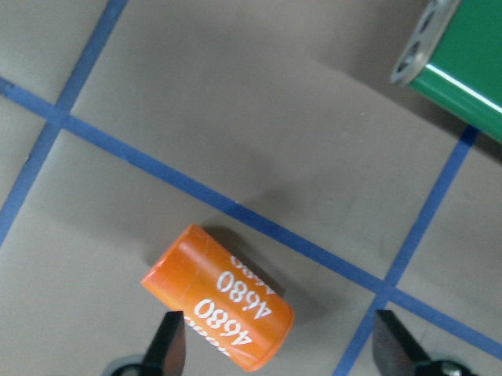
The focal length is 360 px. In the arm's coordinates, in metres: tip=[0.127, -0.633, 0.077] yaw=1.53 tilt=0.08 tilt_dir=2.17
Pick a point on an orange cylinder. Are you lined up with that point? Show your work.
Orange cylinder: pixel (229, 305)
Spot straight below the gripper: (268, 281)
Offset right in the image ≈ -0.023 m
Offset up in the image ≈ -0.007 m
Image right, in the arm's axes = (cos(yaw), sin(yaw)) = (cos(1.53), sin(1.53)) = (0.041, 0.999)
Image up, in the arm's axes = (-sin(yaw), cos(yaw)) = (-0.999, 0.041)
Move = offset right × image right + offset up × image up = -0.023 × (0.041, 0.999) + (-0.007) × (-0.999, 0.041) = (0.006, -0.023) m
New position = tip + move = (0.127, -0.633) + (0.006, -0.023) = (0.133, -0.656) m
Length of the move = √(0.006² + (-0.023)²) = 0.024 m
Lined up (within 0.02 m)? 0.024 ≥ 0.02, so no
